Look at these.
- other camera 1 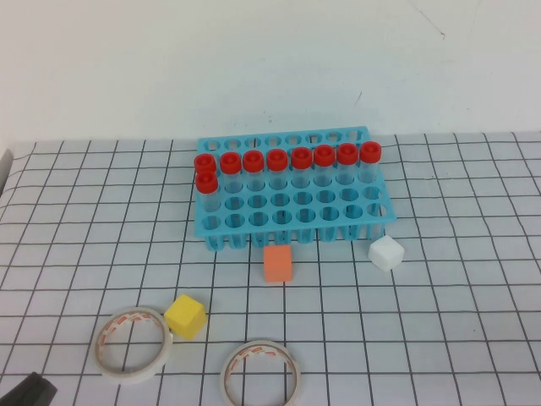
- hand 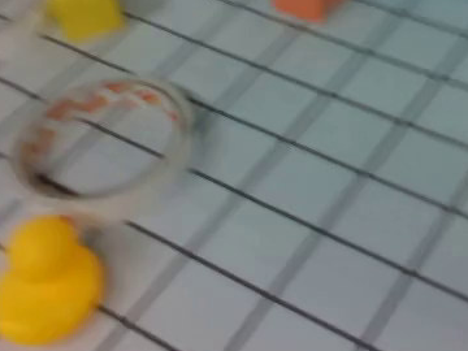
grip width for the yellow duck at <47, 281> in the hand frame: 4.3 cm.
